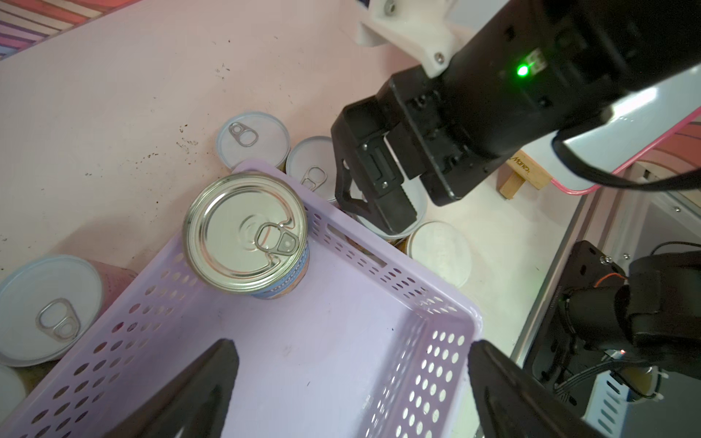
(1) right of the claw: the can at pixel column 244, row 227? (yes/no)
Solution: no
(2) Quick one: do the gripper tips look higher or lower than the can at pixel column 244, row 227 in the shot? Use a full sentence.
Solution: In the shot, the gripper tips appear lower than the can at pixel column 244, row 227.
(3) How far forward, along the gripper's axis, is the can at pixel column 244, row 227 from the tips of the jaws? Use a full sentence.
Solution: In the gripper's forward direction, the gap from the tips to the can at pixel column 244, row 227 measures 9.4 cm.
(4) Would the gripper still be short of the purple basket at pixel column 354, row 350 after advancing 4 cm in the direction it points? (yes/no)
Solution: yes
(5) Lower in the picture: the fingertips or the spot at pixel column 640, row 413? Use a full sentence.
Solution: In the picture, the spot at pixel column 640, row 413 appears lower than the fingertips.
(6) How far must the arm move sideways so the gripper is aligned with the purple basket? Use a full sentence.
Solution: I need to move sideways to line up with the purple basket, and the move is 0.3 cm right.
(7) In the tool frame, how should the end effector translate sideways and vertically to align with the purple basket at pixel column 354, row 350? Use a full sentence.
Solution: The in-plane displacement from the gripper axis to the purple basket at pixel column 354, row 350 amounts to 0.3 cm right and 15.0 cm down.
